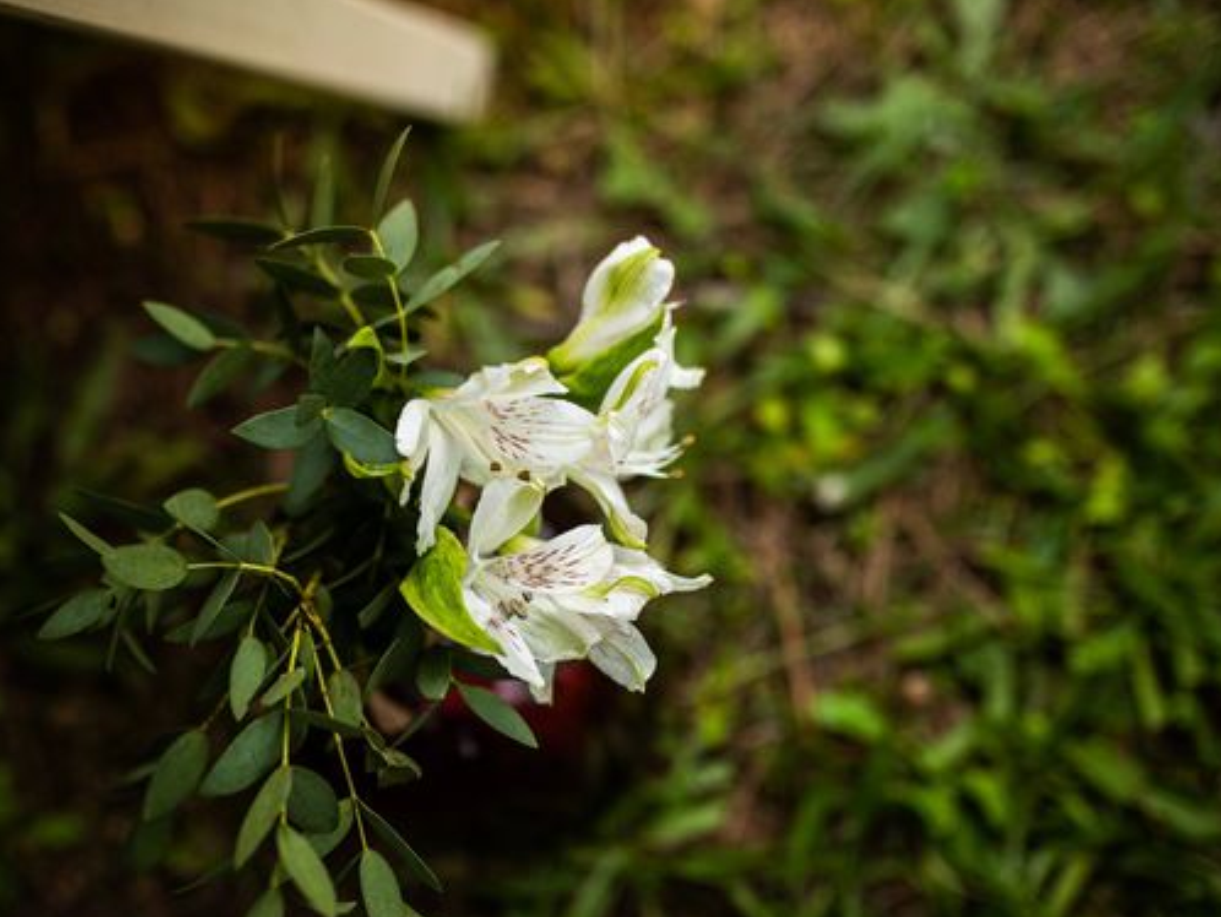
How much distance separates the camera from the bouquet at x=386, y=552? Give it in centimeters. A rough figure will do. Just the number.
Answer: 46
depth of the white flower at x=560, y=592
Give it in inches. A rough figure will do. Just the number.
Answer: 16
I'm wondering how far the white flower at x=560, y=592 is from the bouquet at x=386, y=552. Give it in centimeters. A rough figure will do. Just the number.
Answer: 8
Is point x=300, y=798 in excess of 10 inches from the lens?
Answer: yes
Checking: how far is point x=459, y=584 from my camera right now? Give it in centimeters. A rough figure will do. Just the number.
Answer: 39
